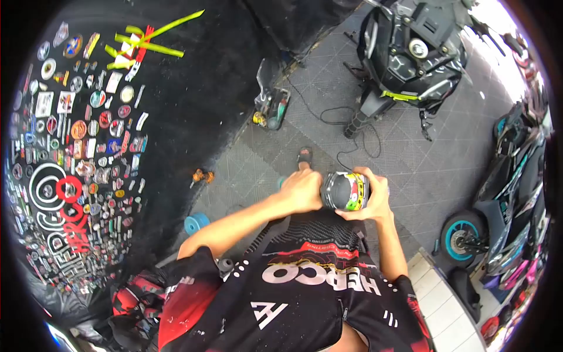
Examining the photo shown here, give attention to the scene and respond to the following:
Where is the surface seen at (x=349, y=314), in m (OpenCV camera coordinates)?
(0.092, 0.189, 0.180)

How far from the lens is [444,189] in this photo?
117.7 cm

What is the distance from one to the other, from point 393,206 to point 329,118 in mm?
924

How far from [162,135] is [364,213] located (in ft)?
3.56

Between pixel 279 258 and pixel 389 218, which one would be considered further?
pixel 389 218

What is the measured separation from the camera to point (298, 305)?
0.622ft

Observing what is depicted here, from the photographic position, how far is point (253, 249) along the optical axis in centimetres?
33.8

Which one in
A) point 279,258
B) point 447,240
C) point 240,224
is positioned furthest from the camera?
point 447,240

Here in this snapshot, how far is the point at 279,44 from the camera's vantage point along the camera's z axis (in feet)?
3.56

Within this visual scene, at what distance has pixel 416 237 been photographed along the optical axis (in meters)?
1.25

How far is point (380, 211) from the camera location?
346mm

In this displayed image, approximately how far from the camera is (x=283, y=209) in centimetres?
35.5

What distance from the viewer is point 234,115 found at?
140.5cm

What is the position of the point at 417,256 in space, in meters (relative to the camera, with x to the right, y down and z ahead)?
(1.214, 0.724, 1.165)

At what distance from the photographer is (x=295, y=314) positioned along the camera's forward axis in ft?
0.58

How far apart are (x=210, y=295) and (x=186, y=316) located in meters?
0.05

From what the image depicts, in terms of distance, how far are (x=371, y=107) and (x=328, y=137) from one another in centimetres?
59.7

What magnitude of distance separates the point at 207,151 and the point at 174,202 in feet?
1.96

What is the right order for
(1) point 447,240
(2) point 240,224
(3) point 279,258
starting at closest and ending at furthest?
(3) point 279,258 < (2) point 240,224 < (1) point 447,240

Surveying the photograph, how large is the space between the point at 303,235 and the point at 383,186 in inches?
8.02

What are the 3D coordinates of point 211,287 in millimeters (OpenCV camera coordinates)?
(-109, 170, 222)

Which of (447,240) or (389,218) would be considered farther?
(447,240)

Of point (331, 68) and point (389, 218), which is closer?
point (389, 218)
